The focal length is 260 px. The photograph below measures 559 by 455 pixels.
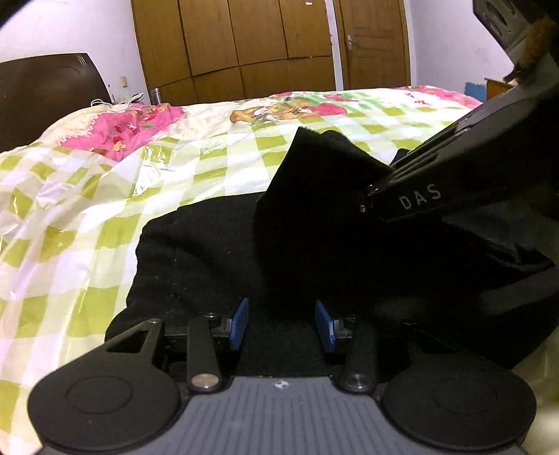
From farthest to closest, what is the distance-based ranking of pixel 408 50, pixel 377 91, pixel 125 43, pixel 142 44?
1. pixel 408 50
2. pixel 142 44
3. pixel 125 43
4. pixel 377 91

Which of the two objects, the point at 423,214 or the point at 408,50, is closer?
the point at 423,214

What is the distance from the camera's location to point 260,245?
0.175 m

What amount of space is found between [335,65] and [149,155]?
2.794 m

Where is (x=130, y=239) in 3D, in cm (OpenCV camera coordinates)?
(-16.9, -0.3, 25.6)

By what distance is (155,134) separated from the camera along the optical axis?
0.639 meters

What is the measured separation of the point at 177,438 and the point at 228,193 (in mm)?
291

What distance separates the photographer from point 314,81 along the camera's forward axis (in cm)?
203.8

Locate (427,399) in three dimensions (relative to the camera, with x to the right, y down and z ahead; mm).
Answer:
(35, 38, 47)

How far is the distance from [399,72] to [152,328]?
11.492ft

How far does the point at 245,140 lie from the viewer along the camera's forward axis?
1.599ft

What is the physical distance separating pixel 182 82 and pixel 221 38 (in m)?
0.523

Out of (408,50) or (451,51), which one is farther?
(408,50)

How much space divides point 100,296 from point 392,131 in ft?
1.770

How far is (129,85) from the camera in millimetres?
1511

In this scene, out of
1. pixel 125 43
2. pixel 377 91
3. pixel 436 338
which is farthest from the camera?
pixel 125 43

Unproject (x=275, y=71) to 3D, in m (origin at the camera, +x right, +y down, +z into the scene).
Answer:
(-0.051, -1.500, 1.947)

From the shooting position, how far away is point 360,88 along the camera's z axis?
2557 mm

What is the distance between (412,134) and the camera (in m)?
0.428

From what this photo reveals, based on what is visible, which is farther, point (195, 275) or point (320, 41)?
point (320, 41)

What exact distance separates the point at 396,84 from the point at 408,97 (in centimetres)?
247.6

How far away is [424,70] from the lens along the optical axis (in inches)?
90.70

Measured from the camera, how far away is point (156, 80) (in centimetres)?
181.7
